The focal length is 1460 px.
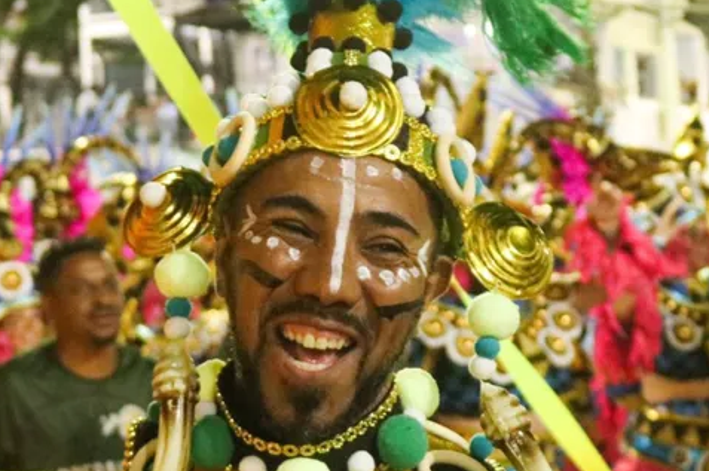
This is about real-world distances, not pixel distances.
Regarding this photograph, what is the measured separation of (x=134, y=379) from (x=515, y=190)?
3.37m

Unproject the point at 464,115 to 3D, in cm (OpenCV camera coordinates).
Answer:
(59, -65, 801)

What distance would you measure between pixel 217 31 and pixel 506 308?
48.1 feet

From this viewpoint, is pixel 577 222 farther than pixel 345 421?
Yes

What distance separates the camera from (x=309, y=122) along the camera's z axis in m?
2.21

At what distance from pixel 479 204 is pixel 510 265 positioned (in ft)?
0.39

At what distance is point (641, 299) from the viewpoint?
7597 millimetres

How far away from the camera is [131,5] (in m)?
2.39

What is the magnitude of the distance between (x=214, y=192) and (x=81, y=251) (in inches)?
132

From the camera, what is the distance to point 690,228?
26.5 feet

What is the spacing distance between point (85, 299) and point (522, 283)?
3.38 m

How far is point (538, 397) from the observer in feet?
9.54

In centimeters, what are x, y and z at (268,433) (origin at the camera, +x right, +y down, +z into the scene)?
(-13, 30, 219)

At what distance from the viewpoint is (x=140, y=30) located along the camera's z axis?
241 cm

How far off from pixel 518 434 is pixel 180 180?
0.67 metres

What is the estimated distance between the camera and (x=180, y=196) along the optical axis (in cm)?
232

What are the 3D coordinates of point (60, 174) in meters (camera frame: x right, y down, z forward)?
(-1.50, -0.31, 7.36)

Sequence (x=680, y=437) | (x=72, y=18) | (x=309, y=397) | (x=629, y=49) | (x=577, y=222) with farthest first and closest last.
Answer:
(x=629, y=49)
(x=72, y=18)
(x=577, y=222)
(x=680, y=437)
(x=309, y=397)

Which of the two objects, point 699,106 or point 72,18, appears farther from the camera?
point 72,18

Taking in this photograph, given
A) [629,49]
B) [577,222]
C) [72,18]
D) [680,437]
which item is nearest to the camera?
[680,437]

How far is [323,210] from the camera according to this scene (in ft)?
7.07

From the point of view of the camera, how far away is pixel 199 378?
230 centimetres
